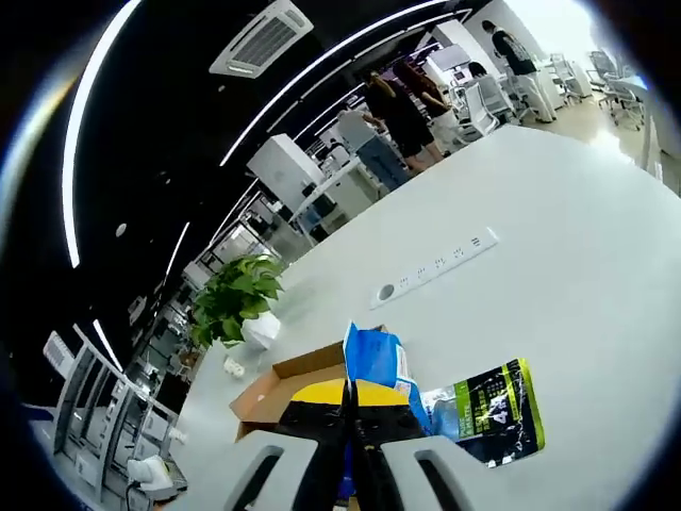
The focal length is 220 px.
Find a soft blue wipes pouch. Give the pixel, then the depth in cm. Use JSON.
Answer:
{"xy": [374, 360], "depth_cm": 12.6}

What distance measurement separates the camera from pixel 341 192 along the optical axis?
3.077 m

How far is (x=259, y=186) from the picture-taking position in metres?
5.480

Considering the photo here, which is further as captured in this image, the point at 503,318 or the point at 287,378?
the point at 287,378

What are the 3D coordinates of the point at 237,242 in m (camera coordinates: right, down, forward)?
(-2.985, -0.879, 5.545)

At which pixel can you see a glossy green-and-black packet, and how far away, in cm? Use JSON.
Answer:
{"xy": [492, 414], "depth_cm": 17.2}

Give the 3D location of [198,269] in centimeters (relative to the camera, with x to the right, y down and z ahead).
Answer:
(-411.1, -13.2, 521.3)

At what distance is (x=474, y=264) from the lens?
348 millimetres

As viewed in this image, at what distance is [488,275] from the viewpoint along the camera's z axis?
0.310 meters

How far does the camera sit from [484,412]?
18.1 centimetres

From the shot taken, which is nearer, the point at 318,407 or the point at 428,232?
the point at 318,407

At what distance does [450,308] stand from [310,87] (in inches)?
218.54

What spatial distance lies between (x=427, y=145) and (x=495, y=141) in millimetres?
1836

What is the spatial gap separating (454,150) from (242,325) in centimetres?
277.1

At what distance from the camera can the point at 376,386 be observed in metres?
0.097

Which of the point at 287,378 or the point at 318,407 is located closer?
the point at 318,407

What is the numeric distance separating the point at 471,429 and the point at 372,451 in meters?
0.211

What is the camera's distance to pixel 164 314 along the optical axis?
15.396 feet

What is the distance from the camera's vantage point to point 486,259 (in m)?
0.333
